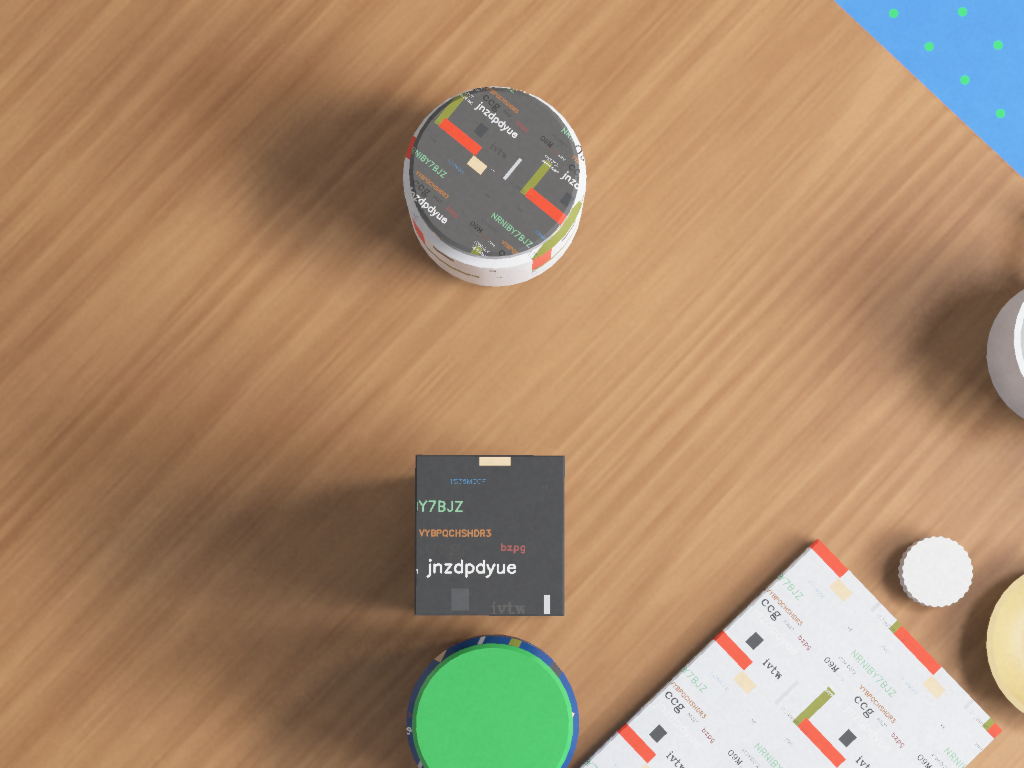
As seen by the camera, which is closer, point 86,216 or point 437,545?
point 437,545

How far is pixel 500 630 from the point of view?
147.9 centimetres

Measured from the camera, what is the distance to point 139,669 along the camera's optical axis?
147.7 cm

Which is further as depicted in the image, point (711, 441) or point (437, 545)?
point (711, 441)

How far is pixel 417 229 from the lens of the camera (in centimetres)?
142.3

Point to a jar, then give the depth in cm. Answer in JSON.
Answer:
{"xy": [494, 185], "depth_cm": 138.6}

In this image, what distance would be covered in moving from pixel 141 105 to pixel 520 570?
1.182 feet

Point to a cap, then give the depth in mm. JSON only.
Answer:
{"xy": [935, 571], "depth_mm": 1464}

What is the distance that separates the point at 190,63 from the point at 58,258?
118 millimetres

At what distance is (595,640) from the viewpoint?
147.8 centimetres

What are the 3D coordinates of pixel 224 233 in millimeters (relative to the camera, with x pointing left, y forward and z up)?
(144, 1493, 75)

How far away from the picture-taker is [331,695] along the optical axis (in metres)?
1.48

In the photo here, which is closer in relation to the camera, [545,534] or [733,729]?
[545,534]

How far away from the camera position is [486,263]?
4.600 feet

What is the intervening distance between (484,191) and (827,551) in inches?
10.00

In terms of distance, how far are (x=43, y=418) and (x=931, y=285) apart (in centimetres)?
44.7

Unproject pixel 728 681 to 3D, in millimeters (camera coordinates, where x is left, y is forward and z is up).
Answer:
(-106, 1465, -146)

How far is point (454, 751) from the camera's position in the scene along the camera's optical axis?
137.3cm

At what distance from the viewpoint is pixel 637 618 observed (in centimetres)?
147.9
